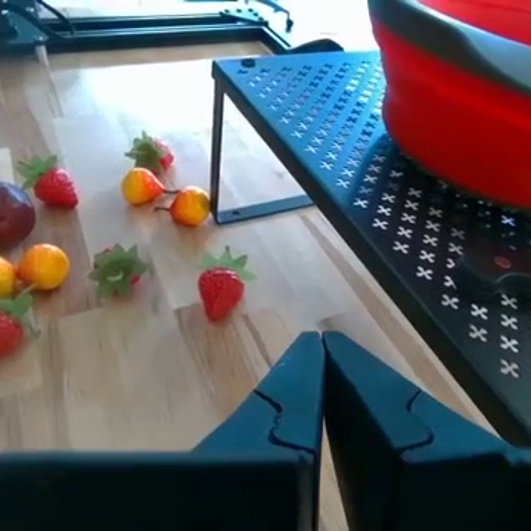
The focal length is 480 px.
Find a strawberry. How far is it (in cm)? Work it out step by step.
Pixel: (47, 179)
Edges: (39, 158), (56, 207)
Size in the image = sqrt((56 - 39)^2 + (207 - 158)^2) = 52 px
True size ≈ 4.3 cm
Depth = focal length * true size / size in the image = 480 * 4.3 / 52 = 39.7 cm
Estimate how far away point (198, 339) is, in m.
0.32
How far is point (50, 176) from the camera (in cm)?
38.9
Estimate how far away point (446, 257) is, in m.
0.20
